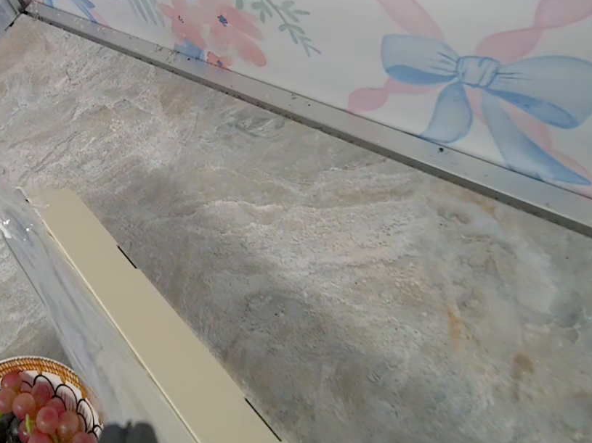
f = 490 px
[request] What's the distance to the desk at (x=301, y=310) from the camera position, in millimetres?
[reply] 439 millimetres
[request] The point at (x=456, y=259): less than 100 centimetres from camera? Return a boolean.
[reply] true
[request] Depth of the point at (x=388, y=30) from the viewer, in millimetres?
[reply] 430 millimetres
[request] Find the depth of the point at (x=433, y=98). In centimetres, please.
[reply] 46.6 centimetres
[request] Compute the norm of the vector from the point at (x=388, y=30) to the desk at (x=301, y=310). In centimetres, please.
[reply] 22.7 centimetres
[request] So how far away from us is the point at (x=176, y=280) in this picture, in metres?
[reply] 0.454 metres
